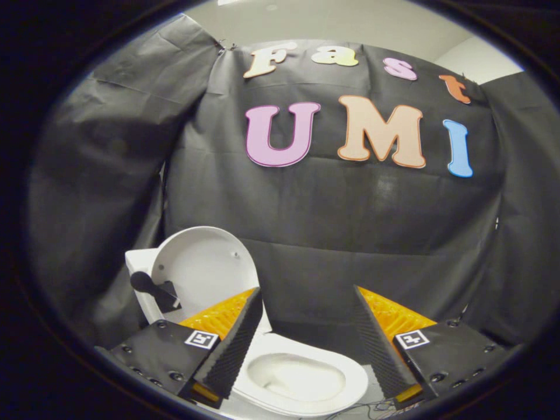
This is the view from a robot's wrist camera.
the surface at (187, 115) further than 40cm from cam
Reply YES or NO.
YES
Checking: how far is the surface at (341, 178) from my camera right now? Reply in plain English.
About 62.8cm.
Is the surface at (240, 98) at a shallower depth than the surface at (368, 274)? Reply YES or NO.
NO
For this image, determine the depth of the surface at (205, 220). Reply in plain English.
I'd estimate 75.6cm.
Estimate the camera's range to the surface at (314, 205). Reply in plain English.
The depth is 66.5cm.
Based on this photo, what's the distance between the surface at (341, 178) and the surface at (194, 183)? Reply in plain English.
Best guess: 60.0cm.
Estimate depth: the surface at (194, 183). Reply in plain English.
That's 76.7cm.
